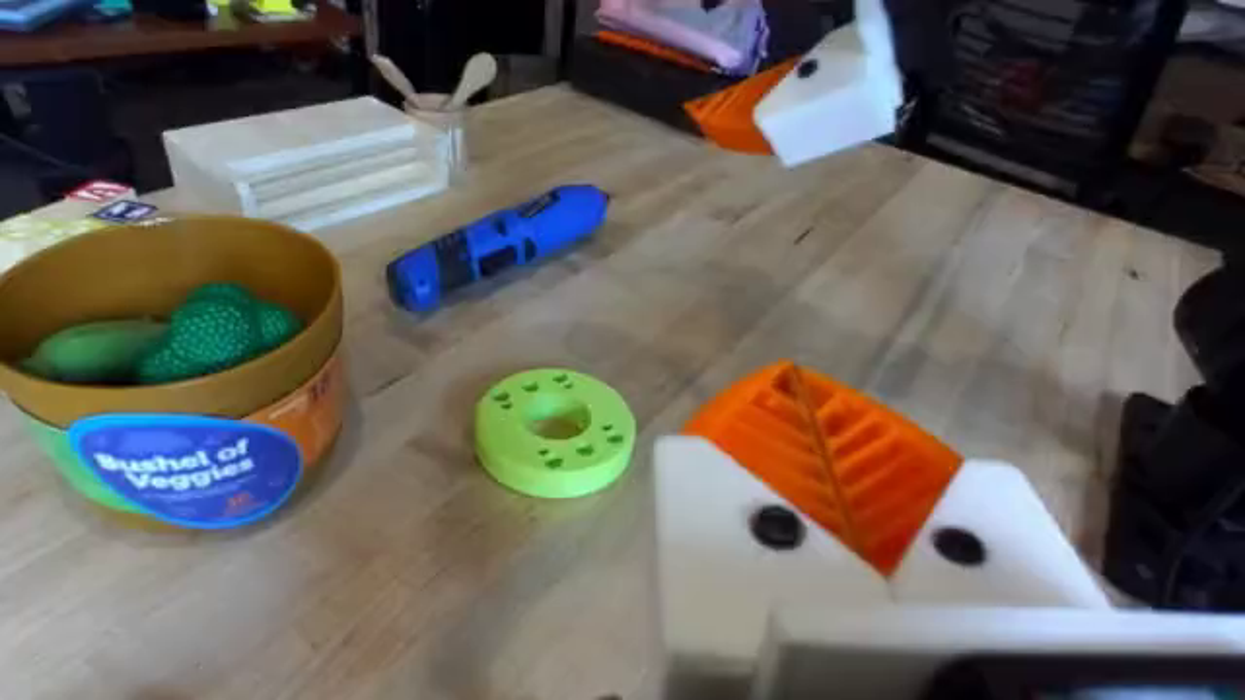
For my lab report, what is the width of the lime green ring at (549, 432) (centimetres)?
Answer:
8.6
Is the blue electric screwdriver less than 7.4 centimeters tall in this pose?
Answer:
Yes
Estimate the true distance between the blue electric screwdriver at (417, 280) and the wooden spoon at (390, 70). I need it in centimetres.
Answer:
24.7
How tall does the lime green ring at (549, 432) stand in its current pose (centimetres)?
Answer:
2.2
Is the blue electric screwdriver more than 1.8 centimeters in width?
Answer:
Yes
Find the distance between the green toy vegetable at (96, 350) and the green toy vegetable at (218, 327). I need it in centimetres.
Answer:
6.3
